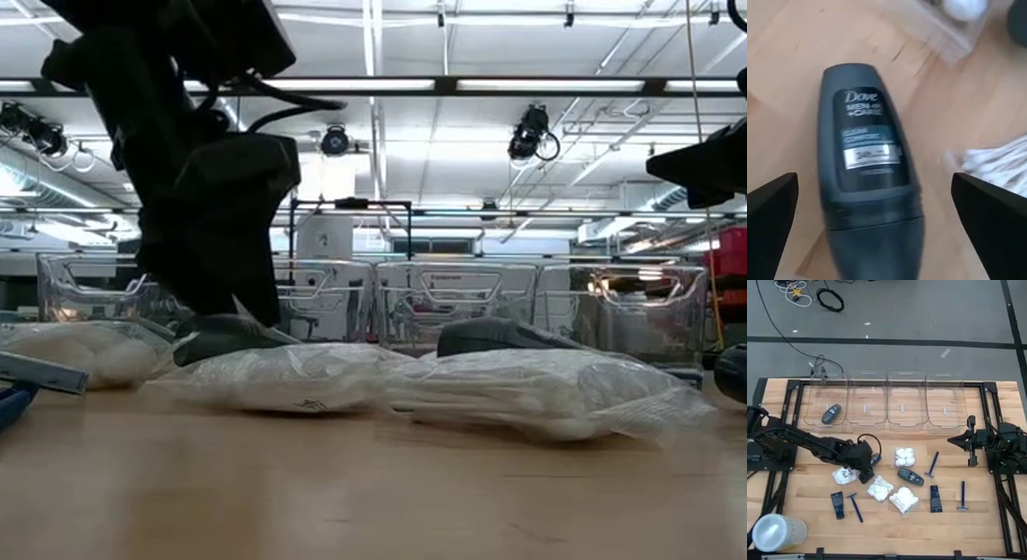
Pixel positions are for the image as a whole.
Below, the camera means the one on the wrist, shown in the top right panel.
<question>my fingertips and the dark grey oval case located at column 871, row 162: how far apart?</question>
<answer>0.4 in</answer>
